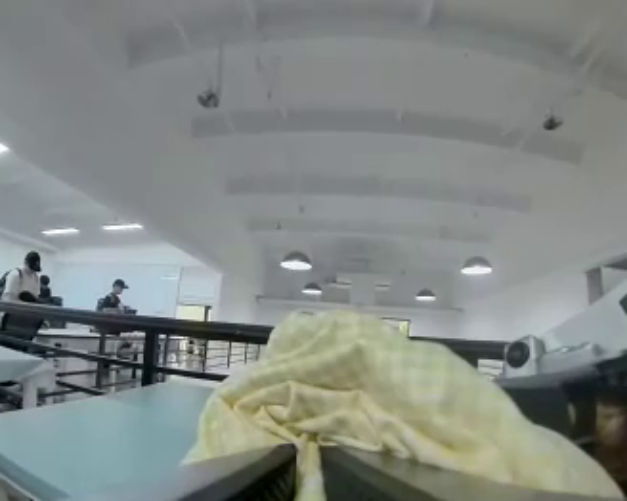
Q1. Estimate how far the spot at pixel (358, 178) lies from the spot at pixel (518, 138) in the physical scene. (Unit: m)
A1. About 2.53 m.

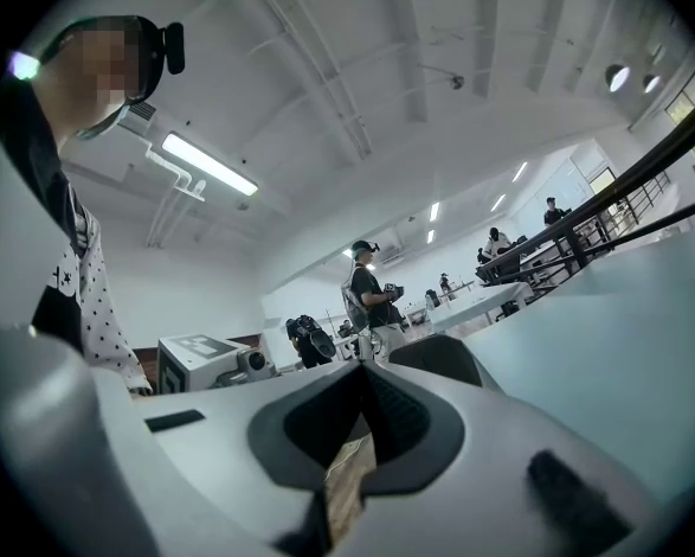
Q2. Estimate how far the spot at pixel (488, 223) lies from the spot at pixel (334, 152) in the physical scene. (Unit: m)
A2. About 4.93 m.

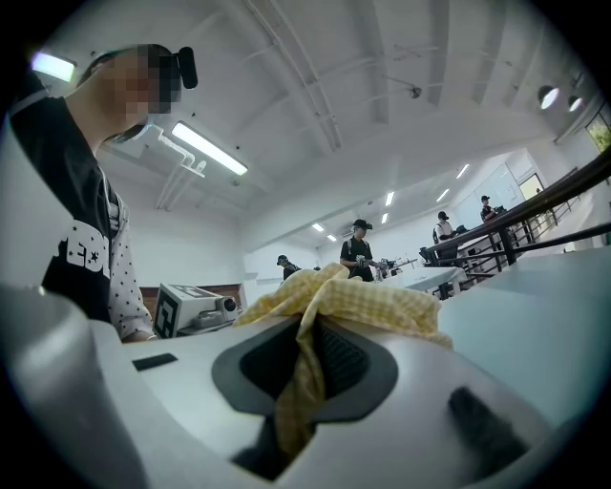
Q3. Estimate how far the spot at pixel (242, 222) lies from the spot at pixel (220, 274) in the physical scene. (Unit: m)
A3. About 1.45 m.

